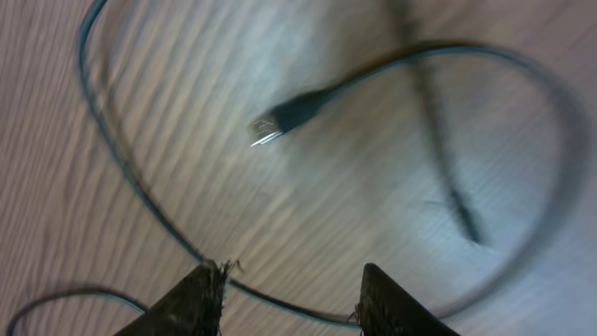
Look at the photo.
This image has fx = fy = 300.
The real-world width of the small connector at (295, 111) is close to 0.6 inches.
